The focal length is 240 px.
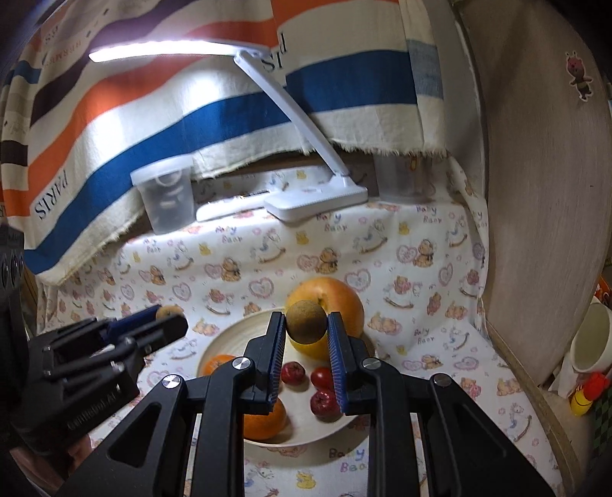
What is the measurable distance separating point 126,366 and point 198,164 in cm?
32.4

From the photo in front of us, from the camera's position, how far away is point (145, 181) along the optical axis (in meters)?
0.266

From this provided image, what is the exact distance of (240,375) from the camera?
6.9 centimetres

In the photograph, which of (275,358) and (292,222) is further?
(292,222)

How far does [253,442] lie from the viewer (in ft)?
0.464

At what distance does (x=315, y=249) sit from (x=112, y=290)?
39.8 centimetres

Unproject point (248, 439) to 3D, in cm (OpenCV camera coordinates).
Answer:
(-4.8, 15.2, 15.0)

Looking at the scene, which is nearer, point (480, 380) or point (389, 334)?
point (480, 380)

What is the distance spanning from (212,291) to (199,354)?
0.320 feet

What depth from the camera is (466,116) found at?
0.241m

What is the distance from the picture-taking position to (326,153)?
0.291 m

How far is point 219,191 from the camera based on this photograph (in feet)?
1.279

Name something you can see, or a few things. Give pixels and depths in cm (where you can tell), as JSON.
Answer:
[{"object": "big yellow-red apple", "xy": [344, 302], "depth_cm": 21.9}, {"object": "clear lidded tub", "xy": [166, 195]}, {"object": "white desk lamp", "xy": [318, 200], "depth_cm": 27.6}, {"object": "white cup", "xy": [589, 340]}, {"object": "wooden board", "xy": [543, 214]}, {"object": "cream plate", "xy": [230, 337], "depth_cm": 28.3}]

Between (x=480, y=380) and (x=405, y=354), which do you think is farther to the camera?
(x=405, y=354)

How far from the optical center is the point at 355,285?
1.037 ft

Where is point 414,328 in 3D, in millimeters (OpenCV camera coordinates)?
(148, 97, 287)

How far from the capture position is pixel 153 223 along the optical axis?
0.310 metres

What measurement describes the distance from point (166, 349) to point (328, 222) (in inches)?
11.63
